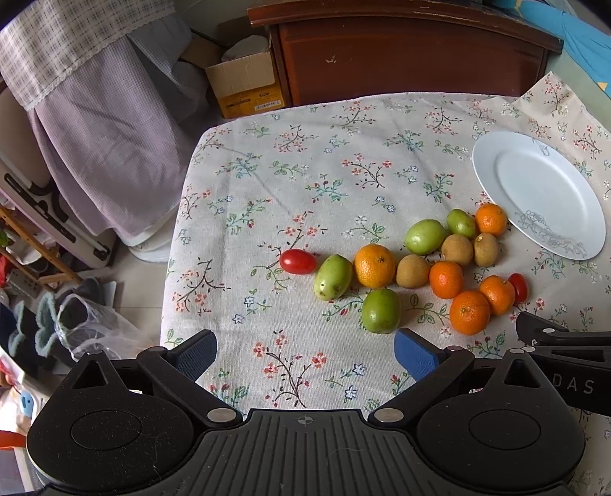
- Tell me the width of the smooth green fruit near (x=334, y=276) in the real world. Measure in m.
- It's about 0.025m across.
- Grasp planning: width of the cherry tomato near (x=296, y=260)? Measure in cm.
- Roughly 2.0cm.
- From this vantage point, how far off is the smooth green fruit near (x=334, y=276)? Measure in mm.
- The camera is 208mm from the smooth green fruit near (x=334, y=276).
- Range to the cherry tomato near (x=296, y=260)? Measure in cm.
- About 22.7cm.
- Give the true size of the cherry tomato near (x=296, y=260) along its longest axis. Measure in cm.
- Roughly 3.0cm.
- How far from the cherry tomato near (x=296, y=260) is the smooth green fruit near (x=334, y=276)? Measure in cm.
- Just about 3.6cm.
